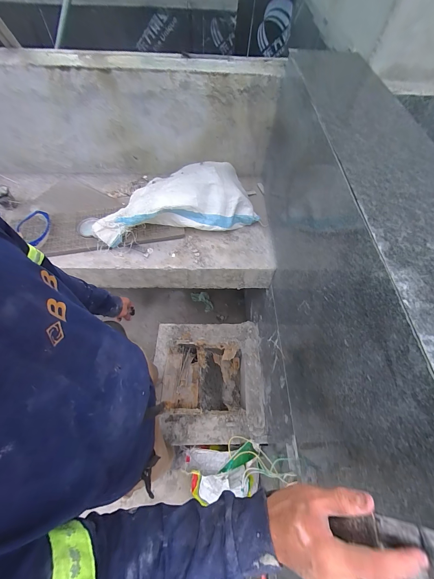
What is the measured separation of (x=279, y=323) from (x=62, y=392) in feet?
2.07

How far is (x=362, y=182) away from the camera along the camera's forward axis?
40.3cm

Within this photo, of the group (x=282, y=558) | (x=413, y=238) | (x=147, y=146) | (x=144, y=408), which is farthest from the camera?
(x=147, y=146)

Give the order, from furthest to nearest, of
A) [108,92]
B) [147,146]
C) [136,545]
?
1. [147,146]
2. [108,92]
3. [136,545]

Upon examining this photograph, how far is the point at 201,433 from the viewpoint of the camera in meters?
0.94

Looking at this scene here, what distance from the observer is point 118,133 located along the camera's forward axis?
34.51 inches

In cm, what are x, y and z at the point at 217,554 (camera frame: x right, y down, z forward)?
(0.1, 27.5, 25.6)

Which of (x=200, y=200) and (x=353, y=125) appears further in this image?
(x=200, y=200)

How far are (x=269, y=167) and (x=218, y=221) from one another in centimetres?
30.2

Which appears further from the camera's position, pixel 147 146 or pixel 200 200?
pixel 147 146

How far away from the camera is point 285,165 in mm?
825

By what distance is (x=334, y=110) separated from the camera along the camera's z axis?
1.645 ft

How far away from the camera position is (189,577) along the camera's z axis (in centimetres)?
25.7

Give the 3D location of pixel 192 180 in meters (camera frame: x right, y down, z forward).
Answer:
(-0.078, -0.345, 0.782)

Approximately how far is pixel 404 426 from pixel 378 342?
0.331ft

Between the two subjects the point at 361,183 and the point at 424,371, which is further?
the point at 361,183

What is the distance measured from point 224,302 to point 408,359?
50.70 inches

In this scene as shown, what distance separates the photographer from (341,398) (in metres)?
0.43

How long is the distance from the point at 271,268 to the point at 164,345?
1.940 feet

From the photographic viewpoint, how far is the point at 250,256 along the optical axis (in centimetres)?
84.9

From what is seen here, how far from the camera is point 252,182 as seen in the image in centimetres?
101.2

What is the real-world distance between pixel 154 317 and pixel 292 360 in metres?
1.00

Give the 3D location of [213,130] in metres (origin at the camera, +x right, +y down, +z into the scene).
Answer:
(-0.012, -0.556, 0.861)
